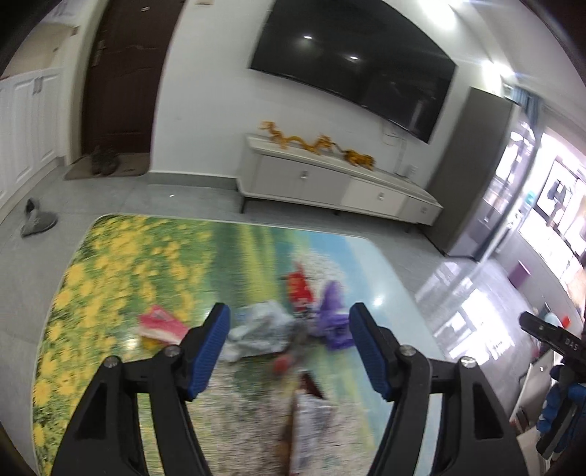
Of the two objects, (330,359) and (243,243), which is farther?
(243,243)

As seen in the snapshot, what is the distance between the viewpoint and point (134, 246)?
0.279 m

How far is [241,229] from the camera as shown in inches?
15.39

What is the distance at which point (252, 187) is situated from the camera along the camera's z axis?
1.200m

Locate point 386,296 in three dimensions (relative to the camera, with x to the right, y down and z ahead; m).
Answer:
(0.171, 0.088, 0.367)

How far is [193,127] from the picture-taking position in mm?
1130

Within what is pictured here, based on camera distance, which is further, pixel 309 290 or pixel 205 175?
pixel 205 175

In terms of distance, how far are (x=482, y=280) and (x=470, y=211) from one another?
92.3 centimetres

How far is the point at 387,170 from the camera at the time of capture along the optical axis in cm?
172.6

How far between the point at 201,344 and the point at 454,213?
2.299m

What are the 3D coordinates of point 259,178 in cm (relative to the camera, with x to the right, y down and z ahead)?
(-16.4, -37.1, 117.9)

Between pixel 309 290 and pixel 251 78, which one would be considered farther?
pixel 251 78

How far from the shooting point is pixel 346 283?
0.363 meters

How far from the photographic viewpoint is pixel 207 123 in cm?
113.8

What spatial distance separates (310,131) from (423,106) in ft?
3.268

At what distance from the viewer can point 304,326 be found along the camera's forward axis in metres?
0.240

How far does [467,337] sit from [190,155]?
2.130m
